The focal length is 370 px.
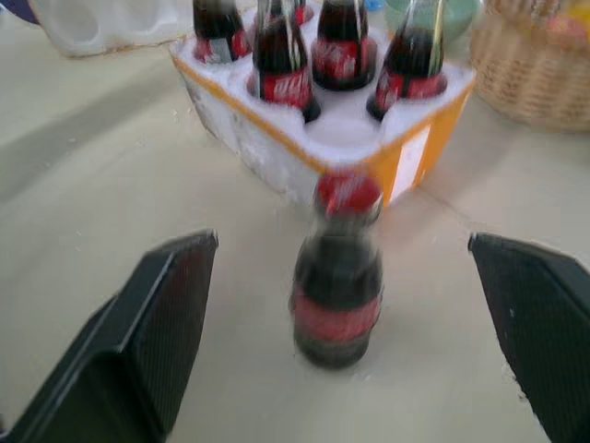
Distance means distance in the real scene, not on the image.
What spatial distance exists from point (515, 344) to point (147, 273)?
8.0 cm

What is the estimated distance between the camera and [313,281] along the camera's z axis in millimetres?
177

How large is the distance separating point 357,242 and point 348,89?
9.35 inches

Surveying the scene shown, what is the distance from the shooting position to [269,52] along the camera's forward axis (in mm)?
287

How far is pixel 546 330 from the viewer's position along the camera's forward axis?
0.070 metres

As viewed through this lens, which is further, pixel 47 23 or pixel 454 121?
pixel 47 23

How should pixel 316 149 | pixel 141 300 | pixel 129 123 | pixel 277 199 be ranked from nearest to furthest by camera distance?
pixel 141 300 < pixel 316 149 < pixel 277 199 < pixel 129 123

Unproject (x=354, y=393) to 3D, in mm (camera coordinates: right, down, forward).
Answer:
(42, 115, 241)

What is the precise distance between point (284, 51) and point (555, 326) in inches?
10.75

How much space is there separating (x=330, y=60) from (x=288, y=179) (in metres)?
0.119

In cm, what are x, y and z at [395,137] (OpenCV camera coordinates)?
(7.7, -6.2, 27.0)

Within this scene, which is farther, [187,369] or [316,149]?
[316,149]

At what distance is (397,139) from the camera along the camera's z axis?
26.9 centimetres

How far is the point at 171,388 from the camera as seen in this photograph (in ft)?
0.226

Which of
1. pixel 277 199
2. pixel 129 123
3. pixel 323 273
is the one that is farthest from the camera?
pixel 129 123

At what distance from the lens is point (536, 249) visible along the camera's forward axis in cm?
7.8

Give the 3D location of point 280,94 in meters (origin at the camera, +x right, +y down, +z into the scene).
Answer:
(-0.009, -0.106, 0.304)

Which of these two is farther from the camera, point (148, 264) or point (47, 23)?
point (47, 23)

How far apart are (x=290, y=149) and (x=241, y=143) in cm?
8.7

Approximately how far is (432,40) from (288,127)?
0.126 meters

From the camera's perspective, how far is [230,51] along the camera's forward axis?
340 millimetres

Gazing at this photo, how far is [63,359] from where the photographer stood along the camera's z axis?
2.23 inches

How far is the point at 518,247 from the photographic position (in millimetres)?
81
